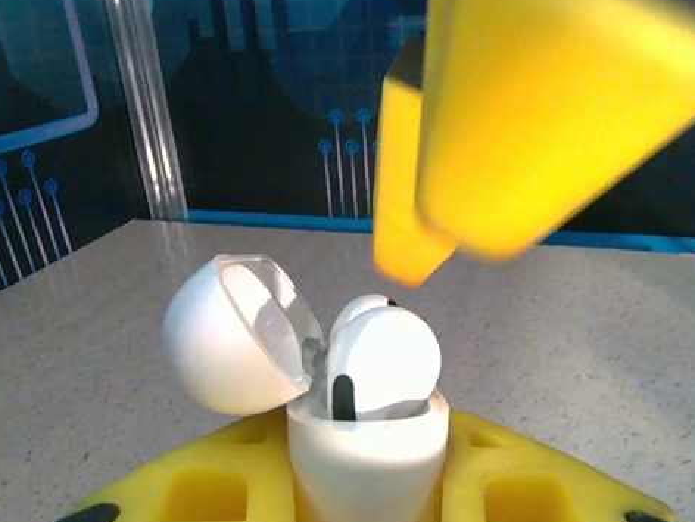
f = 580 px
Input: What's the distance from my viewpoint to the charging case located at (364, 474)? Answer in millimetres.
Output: Around 66 millimetres.
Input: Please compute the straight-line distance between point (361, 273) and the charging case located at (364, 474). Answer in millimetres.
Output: Around 527 millimetres.
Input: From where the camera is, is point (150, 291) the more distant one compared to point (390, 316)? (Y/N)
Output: Y.
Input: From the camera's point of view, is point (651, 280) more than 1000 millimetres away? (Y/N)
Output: N.
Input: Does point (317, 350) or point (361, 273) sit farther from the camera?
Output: Point (361, 273).
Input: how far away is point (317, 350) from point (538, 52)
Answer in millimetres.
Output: Around 47 millimetres.
